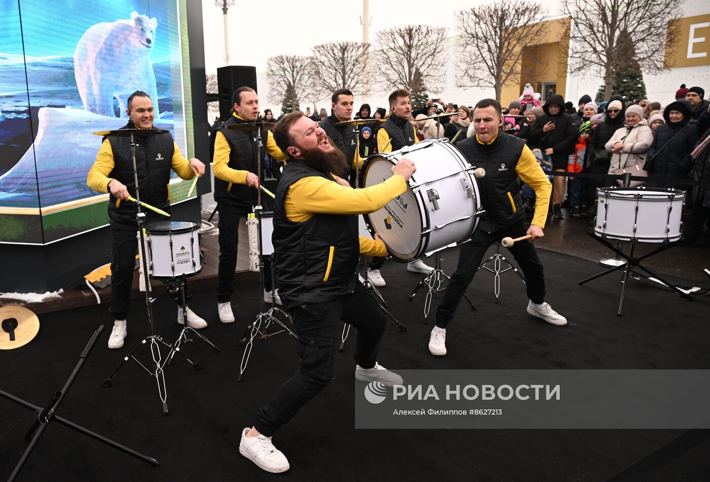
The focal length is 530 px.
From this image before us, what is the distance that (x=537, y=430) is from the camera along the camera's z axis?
3330 millimetres

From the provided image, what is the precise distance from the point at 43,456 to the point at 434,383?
2566 mm

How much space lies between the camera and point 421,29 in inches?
1176

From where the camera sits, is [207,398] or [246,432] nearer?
[246,432]

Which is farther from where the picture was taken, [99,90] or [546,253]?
[546,253]

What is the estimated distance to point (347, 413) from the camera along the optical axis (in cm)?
354

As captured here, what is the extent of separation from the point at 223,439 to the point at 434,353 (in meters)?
1.87

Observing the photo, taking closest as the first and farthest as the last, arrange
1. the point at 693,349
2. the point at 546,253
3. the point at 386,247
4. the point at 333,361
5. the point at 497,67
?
the point at 333,361 → the point at 386,247 → the point at 693,349 → the point at 546,253 → the point at 497,67

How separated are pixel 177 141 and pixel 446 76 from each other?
27451mm

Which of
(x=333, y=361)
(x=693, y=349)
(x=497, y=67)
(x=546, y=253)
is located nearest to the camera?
(x=333, y=361)

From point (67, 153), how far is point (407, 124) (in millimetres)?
3796

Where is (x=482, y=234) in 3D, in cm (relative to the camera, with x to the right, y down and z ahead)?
(109, -6, 451)

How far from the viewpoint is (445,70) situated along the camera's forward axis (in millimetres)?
32375

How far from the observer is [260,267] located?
4.55 m

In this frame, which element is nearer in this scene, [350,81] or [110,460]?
[110,460]

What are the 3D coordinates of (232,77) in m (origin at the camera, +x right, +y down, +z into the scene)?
(-2.05, -2.74, 8.85)

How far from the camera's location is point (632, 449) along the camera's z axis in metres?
3.11

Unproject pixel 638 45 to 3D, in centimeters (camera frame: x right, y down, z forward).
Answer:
(1115, -768, 2080)

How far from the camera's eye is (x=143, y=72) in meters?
6.96

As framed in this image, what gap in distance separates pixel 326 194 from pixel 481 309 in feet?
10.6

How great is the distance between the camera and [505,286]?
6.19 m

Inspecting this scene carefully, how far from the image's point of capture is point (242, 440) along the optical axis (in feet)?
10.00

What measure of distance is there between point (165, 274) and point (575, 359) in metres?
3.35
